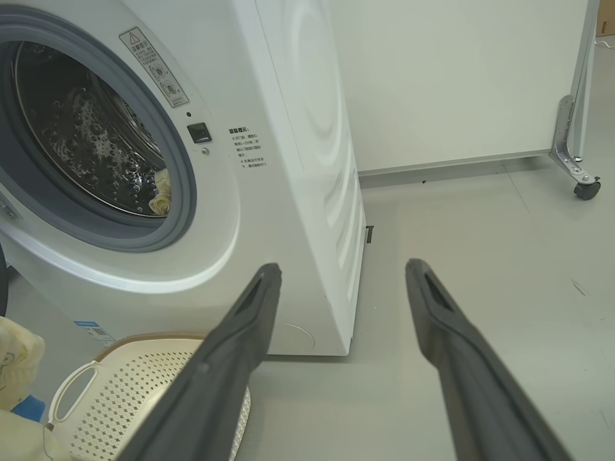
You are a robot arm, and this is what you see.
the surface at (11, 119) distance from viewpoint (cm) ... 49
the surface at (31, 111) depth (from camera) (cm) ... 52
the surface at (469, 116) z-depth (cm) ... 87
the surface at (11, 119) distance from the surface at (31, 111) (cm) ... 4
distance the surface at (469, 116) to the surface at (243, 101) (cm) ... 79
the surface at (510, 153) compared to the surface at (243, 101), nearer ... surface at (243, 101)
